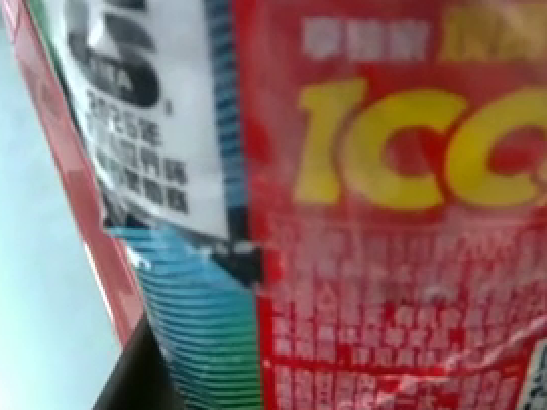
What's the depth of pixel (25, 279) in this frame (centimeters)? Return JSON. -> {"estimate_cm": 161.7}
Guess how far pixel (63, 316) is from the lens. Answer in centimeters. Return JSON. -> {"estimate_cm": 151.5}
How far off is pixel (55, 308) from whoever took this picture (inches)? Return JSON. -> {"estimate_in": 60.4}
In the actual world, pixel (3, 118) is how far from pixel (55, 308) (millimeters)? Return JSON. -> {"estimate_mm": 887}
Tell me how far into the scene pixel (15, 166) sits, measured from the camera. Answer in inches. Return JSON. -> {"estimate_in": 77.2}
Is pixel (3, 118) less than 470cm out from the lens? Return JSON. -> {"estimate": true}
